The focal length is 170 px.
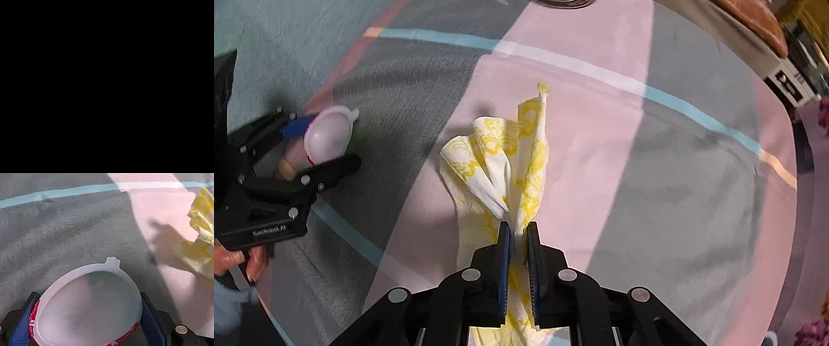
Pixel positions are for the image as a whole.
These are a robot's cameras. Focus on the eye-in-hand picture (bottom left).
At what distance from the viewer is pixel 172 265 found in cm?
17.1

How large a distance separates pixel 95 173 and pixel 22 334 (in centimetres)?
21.9

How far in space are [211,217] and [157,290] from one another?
105 millimetres

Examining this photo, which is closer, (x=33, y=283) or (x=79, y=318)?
(x=79, y=318)

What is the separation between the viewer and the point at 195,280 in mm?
169

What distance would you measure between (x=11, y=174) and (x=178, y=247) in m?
0.230

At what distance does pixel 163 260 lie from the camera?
172 mm

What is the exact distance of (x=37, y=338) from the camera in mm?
84

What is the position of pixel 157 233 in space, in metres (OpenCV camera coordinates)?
(0.057, -0.029, 0.187)

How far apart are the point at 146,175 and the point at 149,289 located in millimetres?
188

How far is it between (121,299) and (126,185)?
0.546 feet

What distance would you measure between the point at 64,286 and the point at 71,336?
0.032 meters

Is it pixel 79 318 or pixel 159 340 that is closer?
pixel 159 340

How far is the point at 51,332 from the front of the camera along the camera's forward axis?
91 millimetres

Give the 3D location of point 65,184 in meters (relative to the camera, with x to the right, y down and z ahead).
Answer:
(-0.051, -0.093, 0.195)

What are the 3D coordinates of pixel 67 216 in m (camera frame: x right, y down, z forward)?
(-0.041, -0.044, 0.169)

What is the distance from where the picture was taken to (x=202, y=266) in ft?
0.549

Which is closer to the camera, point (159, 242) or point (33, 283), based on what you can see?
point (33, 283)

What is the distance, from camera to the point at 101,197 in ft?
0.639

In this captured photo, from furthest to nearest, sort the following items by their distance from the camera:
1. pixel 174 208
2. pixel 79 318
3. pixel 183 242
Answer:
pixel 174 208, pixel 183 242, pixel 79 318

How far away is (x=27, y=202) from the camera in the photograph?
0.168 metres

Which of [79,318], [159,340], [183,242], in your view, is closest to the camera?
[159,340]

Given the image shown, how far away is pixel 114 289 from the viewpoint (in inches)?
4.44
